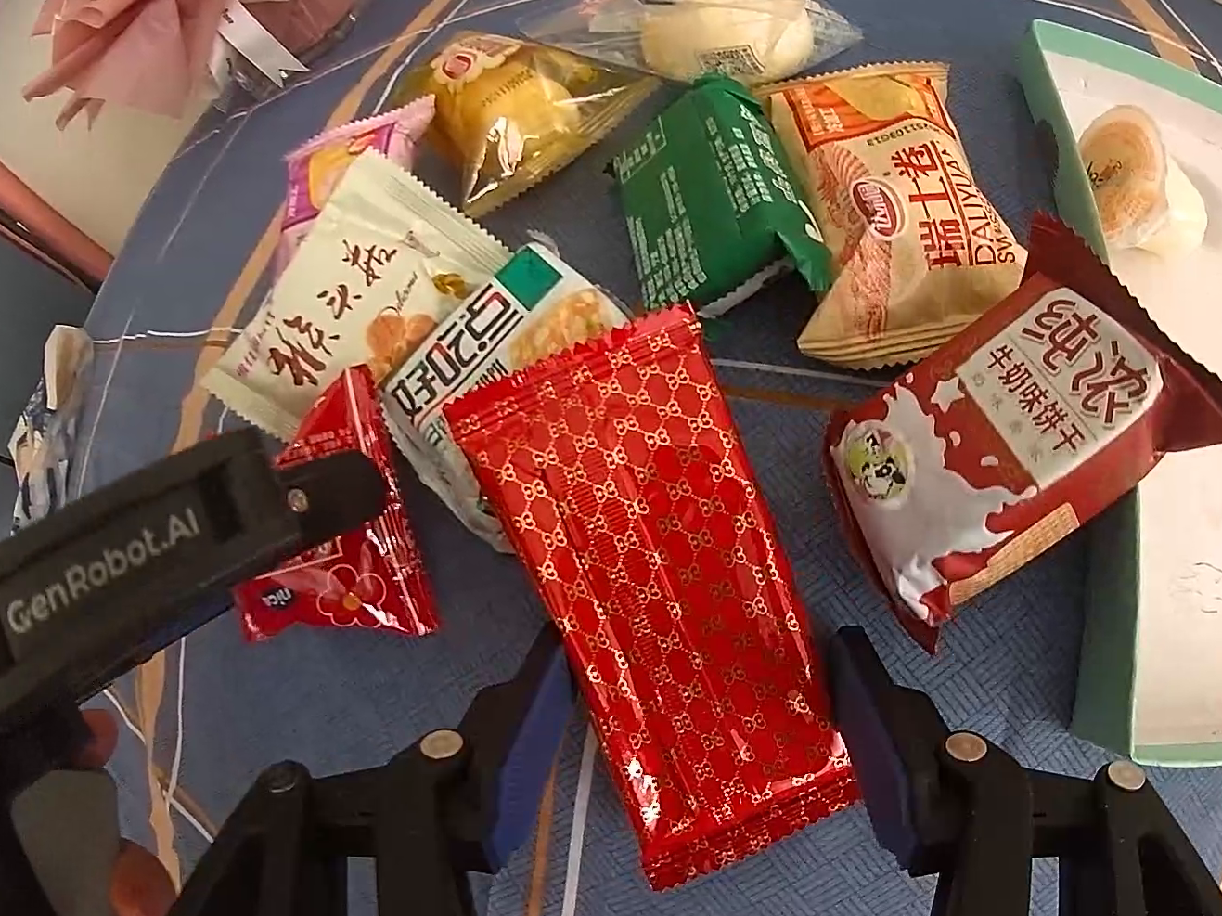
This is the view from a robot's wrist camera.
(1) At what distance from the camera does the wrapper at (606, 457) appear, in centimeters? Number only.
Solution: 10.5
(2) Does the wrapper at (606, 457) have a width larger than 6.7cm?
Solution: no
